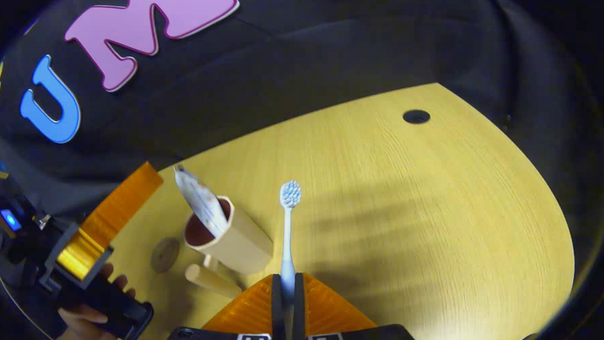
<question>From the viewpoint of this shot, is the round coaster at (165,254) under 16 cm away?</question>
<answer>No</answer>
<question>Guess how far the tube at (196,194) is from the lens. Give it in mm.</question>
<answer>Around 221 mm.</answer>
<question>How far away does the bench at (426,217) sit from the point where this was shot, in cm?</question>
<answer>I'd say 22.5 cm.</answer>
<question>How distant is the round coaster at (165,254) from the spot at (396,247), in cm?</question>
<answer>40.3 cm</answer>
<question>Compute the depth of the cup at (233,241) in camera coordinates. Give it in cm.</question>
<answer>I'd say 20.5 cm.</answer>
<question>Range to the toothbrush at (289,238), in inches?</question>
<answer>Roughly 5.8 in.</answer>
